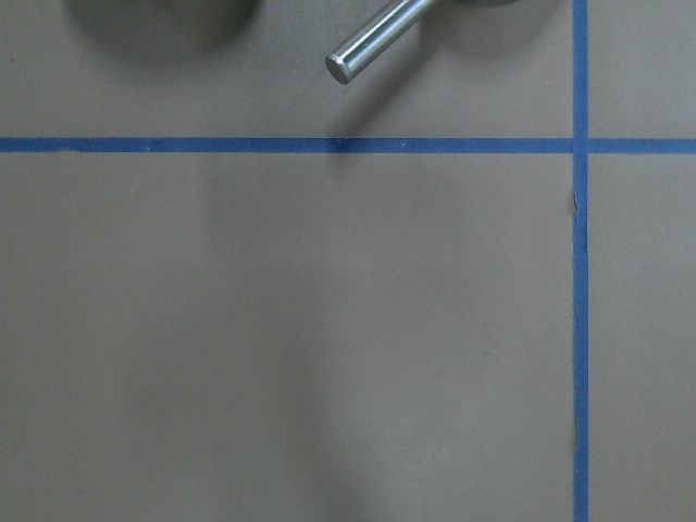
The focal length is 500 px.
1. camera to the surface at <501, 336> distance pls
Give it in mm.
I'd say 334 mm.
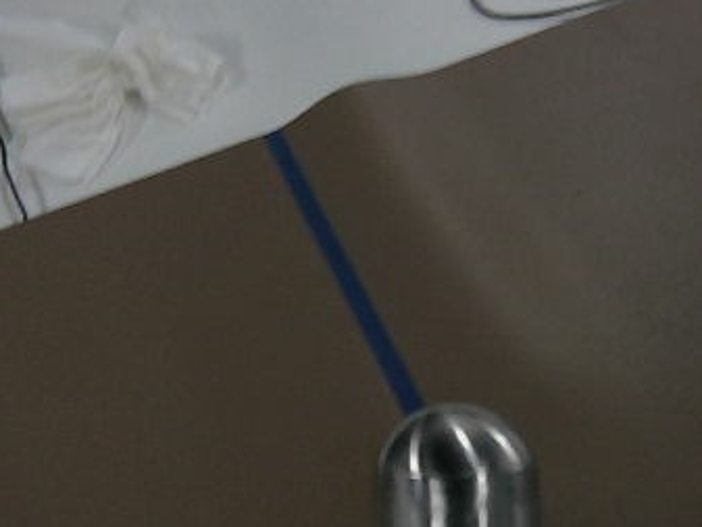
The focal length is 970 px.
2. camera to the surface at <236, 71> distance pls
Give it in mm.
I'd say 719 mm.
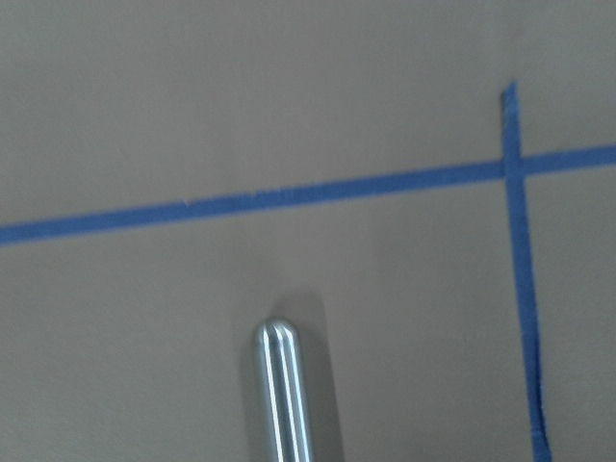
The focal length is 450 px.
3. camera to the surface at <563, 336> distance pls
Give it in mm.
I'd say 232 mm.
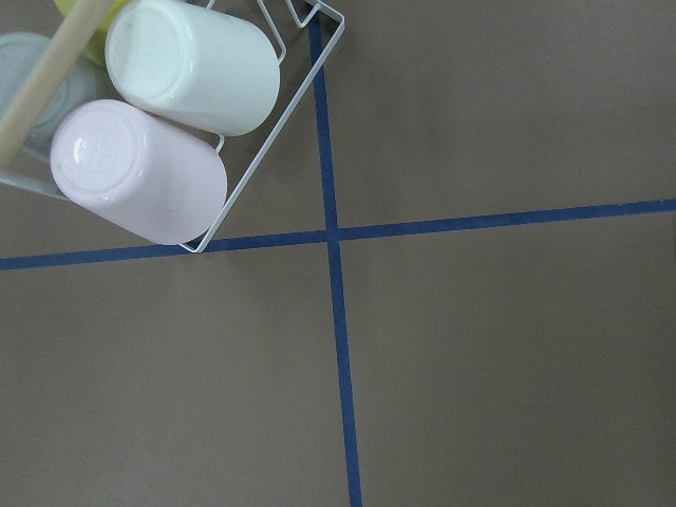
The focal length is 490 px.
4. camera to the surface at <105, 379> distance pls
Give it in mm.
I'd say 410 mm.
